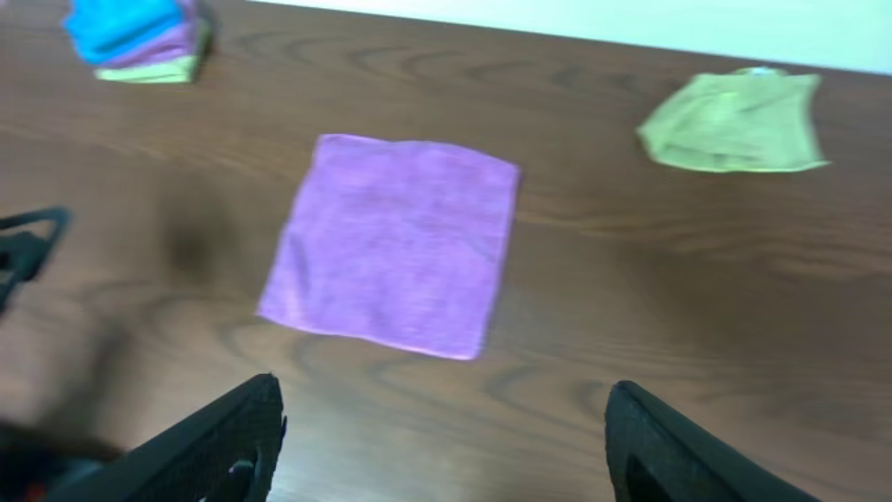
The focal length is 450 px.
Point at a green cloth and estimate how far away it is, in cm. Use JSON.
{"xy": [729, 126], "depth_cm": 59.7}
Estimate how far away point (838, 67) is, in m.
0.673
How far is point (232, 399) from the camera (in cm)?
7.9
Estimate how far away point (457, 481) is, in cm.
46.9
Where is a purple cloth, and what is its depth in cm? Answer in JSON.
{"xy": [385, 274], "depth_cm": 56.5}
